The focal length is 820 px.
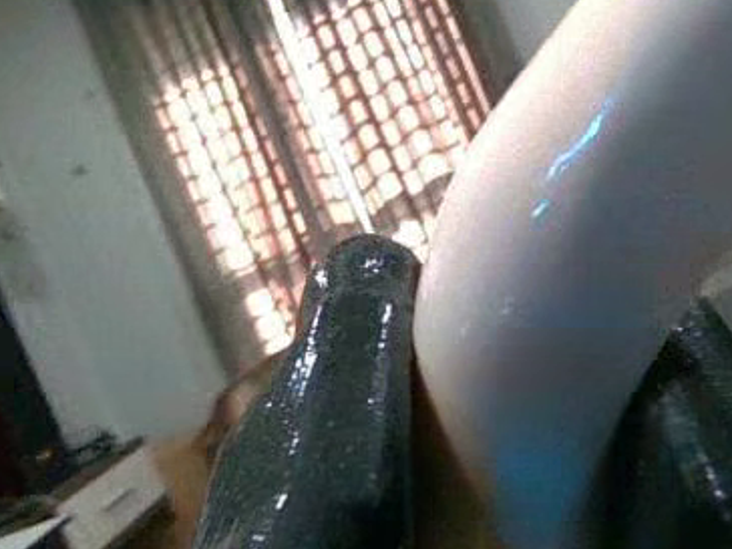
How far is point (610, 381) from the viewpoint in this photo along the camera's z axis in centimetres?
6.4

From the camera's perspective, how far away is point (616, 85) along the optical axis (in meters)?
0.059

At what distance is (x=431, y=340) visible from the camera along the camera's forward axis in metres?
0.068

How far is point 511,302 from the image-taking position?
0.205ft

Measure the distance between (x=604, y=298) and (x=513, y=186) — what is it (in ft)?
0.037

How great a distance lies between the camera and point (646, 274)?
6.0 cm

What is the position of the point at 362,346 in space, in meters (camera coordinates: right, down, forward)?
(0.000, 0.006, 0.068)

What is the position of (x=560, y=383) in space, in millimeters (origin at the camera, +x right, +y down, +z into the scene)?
(15, 8, 64)

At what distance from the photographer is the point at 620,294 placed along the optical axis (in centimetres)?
6.1

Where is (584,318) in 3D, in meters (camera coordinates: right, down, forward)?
(0.017, 0.003, 0.062)

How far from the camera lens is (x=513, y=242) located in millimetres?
63

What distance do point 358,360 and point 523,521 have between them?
2.0 cm

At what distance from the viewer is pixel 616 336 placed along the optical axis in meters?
0.062

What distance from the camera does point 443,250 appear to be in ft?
0.228
